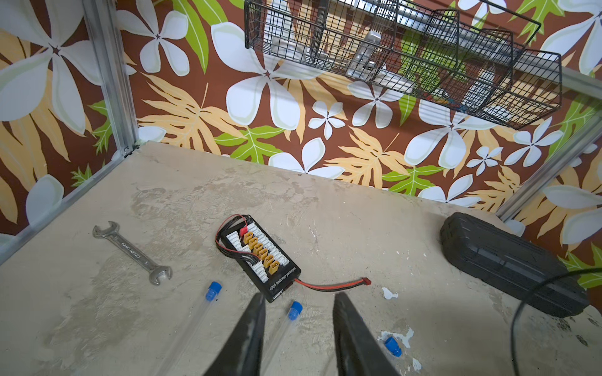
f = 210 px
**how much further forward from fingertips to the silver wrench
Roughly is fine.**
198 millimeters more.

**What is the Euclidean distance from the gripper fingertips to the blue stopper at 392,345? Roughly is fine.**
Estimated at 296 millimeters.

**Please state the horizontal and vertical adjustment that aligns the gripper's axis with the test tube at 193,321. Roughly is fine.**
You'd move 138 millimeters to the left and 184 millimeters down.

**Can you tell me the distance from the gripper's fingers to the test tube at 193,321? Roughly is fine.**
254 millimeters from the fingertips.

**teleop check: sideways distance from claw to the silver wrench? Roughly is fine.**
About 295 millimeters to the left.

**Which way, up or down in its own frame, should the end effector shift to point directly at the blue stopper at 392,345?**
Shift down.

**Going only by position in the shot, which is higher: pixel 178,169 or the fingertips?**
Pixel 178,169 is higher in the shot.

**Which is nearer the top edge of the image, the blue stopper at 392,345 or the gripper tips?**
The gripper tips are closer to the top edge than the blue stopper at 392,345.

